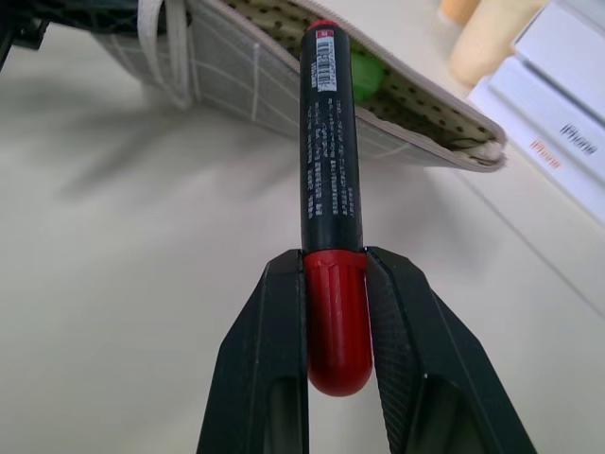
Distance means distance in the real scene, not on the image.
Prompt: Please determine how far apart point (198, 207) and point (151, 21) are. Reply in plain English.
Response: The straight-line distance between point (198, 207) and point (151, 21) is 10.1 centimetres.

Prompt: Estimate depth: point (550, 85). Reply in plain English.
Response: Seen from the camera, point (550, 85) lies at a depth of 31.0 centimetres.

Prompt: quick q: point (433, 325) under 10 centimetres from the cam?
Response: yes

